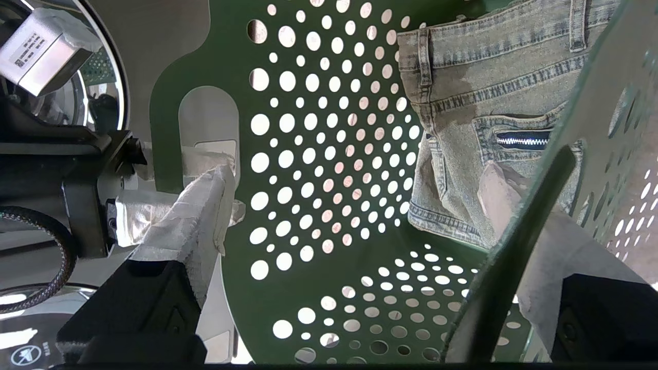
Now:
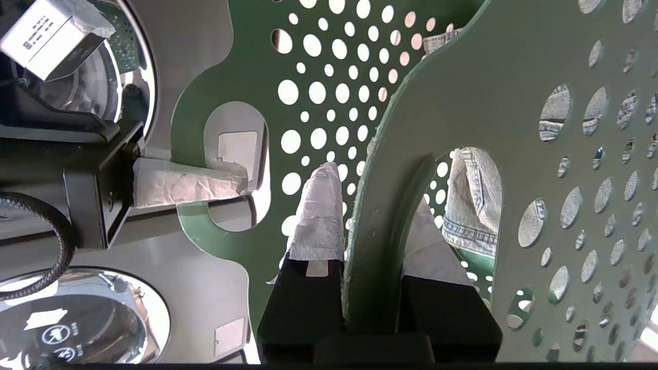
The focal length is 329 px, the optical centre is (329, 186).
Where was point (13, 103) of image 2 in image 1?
moved
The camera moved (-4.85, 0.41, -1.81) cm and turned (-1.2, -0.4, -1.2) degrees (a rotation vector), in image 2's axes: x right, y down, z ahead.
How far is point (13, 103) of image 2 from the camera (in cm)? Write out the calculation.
Match in image 1: it moved, so can't triangulate
Depth by eye ≈ 18.9 cm
